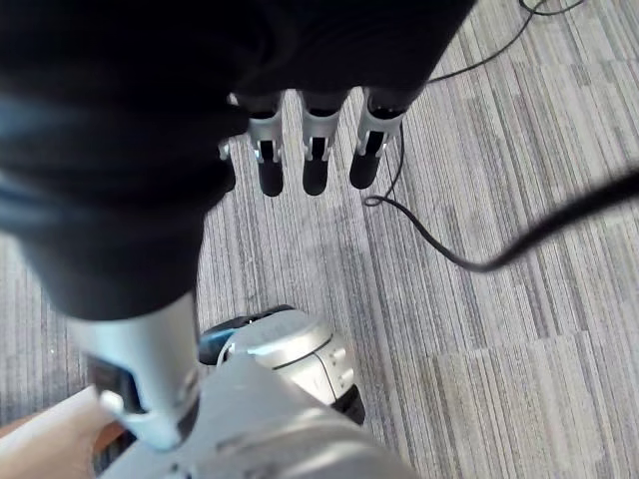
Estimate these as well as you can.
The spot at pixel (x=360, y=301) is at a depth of 52 cm.
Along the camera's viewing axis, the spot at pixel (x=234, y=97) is 13 cm out.
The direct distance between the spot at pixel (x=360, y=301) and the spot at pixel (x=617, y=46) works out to 75 cm.
